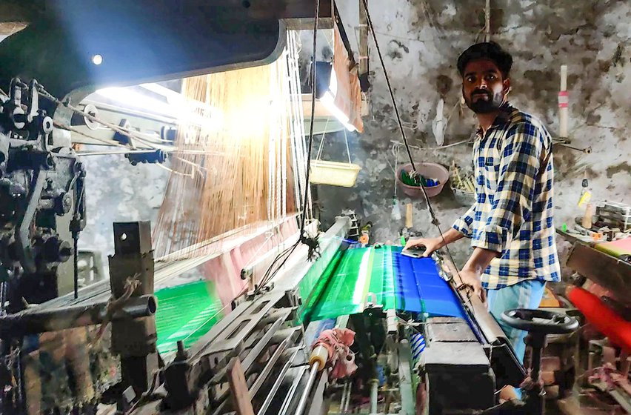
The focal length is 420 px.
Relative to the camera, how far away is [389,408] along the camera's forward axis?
2.10m

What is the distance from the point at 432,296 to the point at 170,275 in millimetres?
1101

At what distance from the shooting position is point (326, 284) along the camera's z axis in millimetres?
2283

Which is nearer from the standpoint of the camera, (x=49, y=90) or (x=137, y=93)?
(x=49, y=90)

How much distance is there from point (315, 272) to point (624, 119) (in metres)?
3.83

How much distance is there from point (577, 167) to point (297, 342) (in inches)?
160

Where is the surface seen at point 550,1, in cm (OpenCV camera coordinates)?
(230, -201, 414)

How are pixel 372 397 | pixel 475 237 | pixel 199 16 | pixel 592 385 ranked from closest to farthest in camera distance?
1. pixel 199 16
2. pixel 475 237
3. pixel 372 397
4. pixel 592 385

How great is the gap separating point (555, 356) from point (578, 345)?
19cm

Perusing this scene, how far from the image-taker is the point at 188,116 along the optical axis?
5.56ft

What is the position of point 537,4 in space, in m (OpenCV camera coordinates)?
(2.18, -2.00, 4.15)

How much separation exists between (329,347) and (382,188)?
11.2ft

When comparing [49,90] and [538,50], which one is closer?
[49,90]

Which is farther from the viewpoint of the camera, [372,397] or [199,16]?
[372,397]

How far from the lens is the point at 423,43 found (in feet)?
14.3

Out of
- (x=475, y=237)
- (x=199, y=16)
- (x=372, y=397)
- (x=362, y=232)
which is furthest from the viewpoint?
(x=362, y=232)

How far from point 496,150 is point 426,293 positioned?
698mm

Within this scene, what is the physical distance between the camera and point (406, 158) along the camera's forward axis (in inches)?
180

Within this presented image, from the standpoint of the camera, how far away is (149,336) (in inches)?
29.4

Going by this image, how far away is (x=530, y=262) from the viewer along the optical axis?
181 centimetres

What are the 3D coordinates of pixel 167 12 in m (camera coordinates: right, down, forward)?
(-0.36, -0.48, 1.04)

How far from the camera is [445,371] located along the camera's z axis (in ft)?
3.57

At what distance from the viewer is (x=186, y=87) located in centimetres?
169
